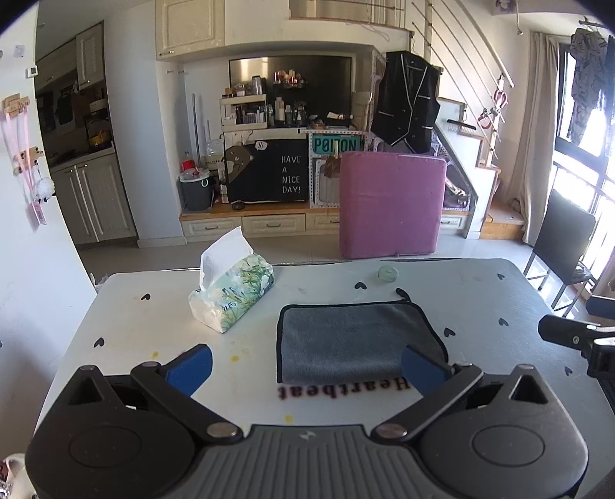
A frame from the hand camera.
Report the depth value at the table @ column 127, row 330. Looks like 0.52 m.
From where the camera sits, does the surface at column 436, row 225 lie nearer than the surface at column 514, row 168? Yes.
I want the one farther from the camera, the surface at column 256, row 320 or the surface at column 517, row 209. The surface at column 517, row 209 is deeper.
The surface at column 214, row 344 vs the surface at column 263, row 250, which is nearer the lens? The surface at column 214, row 344 is closer.
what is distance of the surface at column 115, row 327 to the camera 0.53 m or so.
